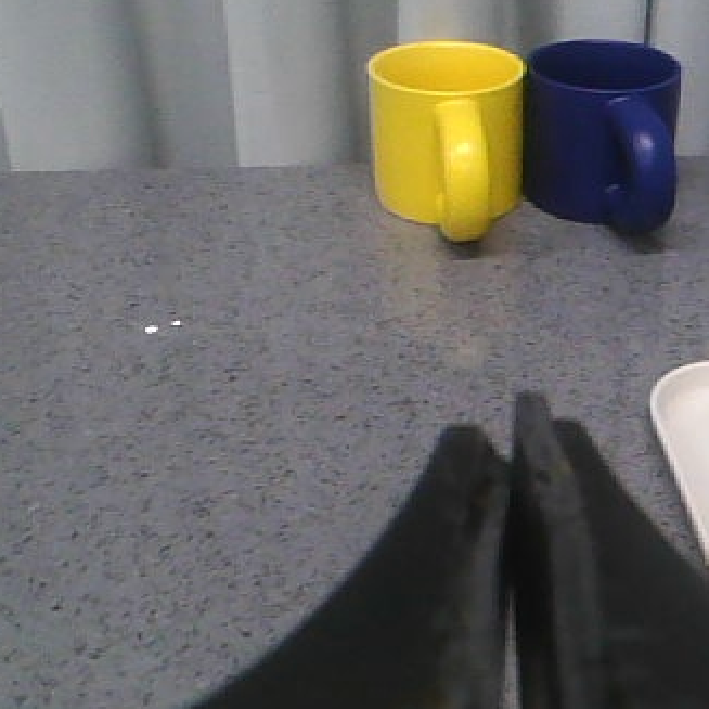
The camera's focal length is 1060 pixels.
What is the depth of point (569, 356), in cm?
48.7
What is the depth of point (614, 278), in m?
0.551
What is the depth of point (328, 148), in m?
0.676
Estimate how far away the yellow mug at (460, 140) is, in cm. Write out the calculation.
Real size: about 8.3 cm
Opposite edges: (374, 140), (521, 140)
Size in the image = 521 - 374 = 147 px
Distance = focal length * real size / size in the image = 1060 * 8.3 / 147 = 59.9 cm
